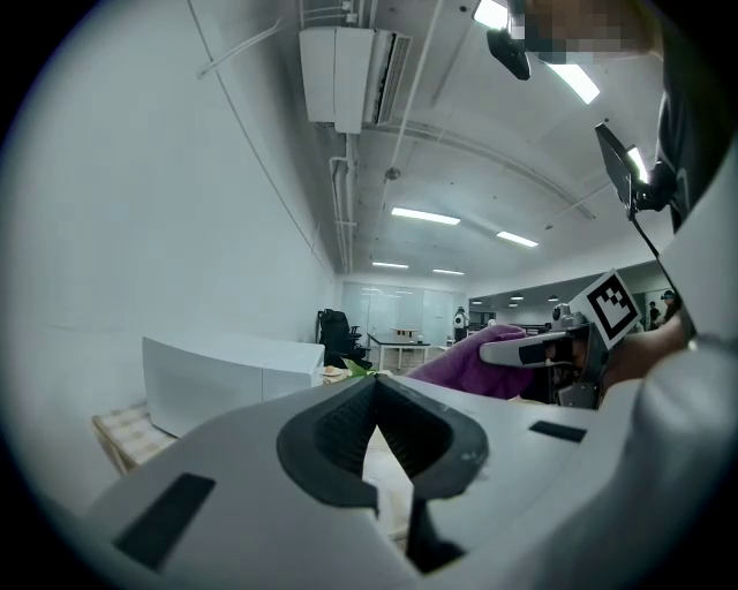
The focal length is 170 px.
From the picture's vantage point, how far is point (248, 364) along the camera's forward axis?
279 millimetres

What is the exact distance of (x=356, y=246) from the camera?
19.263 ft

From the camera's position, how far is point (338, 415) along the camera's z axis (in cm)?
6.5

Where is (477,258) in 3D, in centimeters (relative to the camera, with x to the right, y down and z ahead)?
(374.9, -116.9, 553.9)

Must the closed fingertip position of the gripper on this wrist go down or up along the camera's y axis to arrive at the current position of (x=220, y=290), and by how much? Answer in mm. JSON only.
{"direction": "up", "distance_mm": 58}

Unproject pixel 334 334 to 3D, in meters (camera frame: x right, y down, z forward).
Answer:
(-0.549, 0.646, 2.525)

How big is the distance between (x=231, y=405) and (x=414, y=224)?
4889mm

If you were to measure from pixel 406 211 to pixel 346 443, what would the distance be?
3.072m

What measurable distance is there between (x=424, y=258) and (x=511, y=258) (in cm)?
306.4

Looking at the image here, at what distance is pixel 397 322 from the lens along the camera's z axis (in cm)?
567.4

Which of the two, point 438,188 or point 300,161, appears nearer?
point 300,161

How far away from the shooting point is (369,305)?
5806 millimetres

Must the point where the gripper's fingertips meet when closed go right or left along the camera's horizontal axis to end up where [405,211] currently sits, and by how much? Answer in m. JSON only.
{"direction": "right", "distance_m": 0.552}

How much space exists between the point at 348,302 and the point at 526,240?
17.335 feet

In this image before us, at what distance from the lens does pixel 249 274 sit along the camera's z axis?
45.70 inches

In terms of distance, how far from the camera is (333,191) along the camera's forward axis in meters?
2.227

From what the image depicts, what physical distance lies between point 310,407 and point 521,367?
20.5cm

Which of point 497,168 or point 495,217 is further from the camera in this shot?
point 495,217

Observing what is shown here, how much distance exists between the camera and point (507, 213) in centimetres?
330.5

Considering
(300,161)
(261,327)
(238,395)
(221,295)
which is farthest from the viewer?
(300,161)

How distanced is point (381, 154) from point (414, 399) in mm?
3335

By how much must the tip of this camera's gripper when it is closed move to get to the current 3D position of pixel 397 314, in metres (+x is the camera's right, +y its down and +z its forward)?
(0.843, 0.694, 5.620)

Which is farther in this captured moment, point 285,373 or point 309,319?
point 309,319

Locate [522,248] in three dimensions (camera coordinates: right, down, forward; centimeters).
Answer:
(477.5, -137.4, 439.5)

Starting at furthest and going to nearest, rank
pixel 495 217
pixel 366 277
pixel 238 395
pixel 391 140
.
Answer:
1. pixel 366 277
2. pixel 495 217
3. pixel 391 140
4. pixel 238 395

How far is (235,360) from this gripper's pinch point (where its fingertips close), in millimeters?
340

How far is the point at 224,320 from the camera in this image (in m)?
0.897
